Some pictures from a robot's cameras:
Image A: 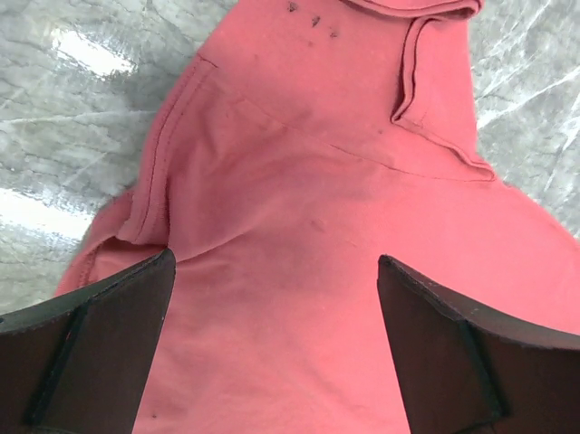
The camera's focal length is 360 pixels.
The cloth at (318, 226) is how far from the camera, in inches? 9.3
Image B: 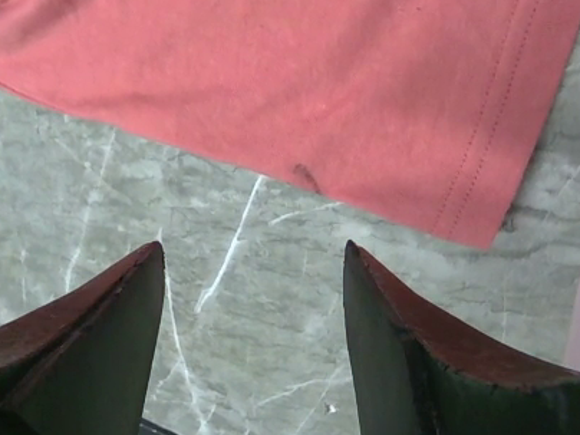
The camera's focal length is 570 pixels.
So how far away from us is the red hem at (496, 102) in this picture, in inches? 7.4
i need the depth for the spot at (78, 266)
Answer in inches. 12.8
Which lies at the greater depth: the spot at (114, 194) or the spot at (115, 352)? spot at (114, 194)
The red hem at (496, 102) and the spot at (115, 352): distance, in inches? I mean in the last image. 5.7
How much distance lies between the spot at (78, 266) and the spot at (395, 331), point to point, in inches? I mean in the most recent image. 10.8
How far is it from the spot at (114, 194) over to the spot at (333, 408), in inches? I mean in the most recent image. 6.1
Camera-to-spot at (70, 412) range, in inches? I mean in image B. 3.3
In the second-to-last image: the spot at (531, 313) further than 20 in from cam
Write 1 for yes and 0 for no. 0
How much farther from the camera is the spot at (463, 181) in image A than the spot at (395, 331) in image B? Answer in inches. 7.2
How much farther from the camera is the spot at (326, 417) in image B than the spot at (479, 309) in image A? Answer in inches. 7.9
